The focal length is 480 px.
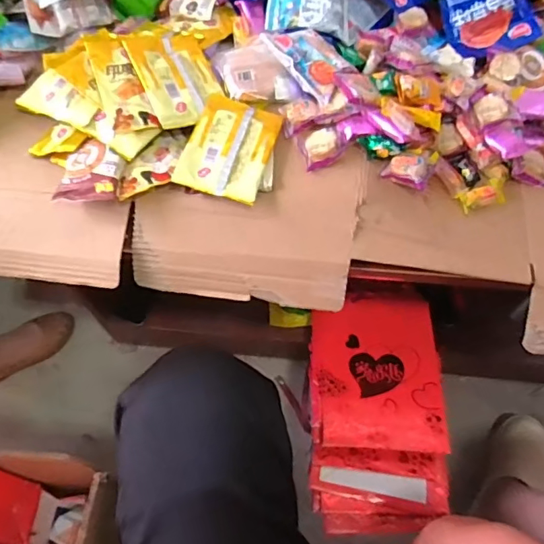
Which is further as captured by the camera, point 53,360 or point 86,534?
point 53,360

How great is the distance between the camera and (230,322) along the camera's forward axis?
93.9 centimetres

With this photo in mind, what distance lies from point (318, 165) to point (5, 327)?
866 millimetres

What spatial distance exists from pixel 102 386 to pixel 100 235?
1.715ft

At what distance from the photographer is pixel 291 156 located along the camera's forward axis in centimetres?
62.0

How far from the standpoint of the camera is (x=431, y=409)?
748 millimetres

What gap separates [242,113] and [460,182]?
0.30 m

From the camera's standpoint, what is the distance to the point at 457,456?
0.90m

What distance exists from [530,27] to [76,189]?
65.2cm

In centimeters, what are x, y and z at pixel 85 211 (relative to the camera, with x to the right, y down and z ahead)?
(-24.0, -7.8, 62.2)

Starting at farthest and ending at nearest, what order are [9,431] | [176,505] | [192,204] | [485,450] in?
[9,431], [485,450], [192,204], [176,505]

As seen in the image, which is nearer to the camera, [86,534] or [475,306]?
[86,534]

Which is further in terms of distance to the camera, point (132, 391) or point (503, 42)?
point (503, 42)

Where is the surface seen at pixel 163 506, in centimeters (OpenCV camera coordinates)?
(-10.1, 22.0, 45.5)

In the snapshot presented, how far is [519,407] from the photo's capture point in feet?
3.10

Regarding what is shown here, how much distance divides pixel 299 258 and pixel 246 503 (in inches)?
11.01

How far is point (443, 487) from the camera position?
2.361 feet

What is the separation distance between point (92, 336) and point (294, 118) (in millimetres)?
665

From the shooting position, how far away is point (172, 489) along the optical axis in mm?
459

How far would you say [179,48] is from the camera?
666 millimetres

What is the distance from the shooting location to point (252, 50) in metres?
0.68

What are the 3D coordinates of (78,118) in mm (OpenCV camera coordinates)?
(-245, -194, 612)

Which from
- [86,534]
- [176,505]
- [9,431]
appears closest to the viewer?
[176,505]
